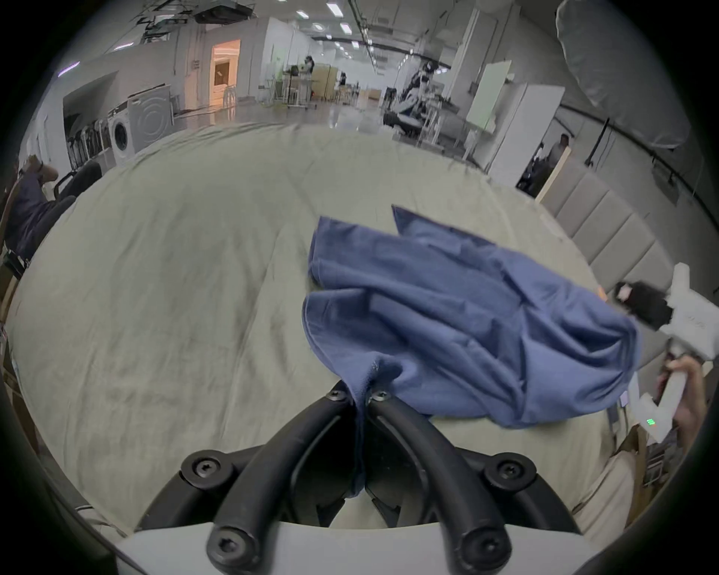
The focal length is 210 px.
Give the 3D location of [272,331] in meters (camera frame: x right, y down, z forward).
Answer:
(-0.084, 0.041, 0.192)

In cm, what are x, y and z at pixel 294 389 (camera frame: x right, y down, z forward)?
(-5.7, 8.7, 16.5)

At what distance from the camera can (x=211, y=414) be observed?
5.12 inches

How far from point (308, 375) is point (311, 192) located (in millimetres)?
306

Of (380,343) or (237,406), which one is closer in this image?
(237,406)

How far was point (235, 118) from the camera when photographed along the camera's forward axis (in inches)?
107.11

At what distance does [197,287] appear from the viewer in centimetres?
19.5

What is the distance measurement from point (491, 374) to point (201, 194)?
20.16 inches

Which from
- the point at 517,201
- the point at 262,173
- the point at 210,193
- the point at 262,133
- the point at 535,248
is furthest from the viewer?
the point at 517,201

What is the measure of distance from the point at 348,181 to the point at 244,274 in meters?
0.299

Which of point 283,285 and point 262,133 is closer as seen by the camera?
point 283,285

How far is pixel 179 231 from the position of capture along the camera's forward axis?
0.765ft

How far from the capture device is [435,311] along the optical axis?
21.9 centimetres

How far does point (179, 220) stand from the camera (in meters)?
0.246

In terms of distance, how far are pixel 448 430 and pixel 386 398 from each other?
0.443 ft

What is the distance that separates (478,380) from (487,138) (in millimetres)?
4223

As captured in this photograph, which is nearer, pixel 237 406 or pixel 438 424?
pixel 237 406

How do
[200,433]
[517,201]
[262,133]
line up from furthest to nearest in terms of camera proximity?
[517,201] → [262,133] → [200,433]

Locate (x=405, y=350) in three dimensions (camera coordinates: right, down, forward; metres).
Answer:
(0.045, 0.061, 0.201)

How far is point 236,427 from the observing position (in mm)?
131

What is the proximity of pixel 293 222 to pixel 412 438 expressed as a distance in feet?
0.968

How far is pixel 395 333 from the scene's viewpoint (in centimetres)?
20.6

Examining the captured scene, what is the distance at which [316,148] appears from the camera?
0.515 meters
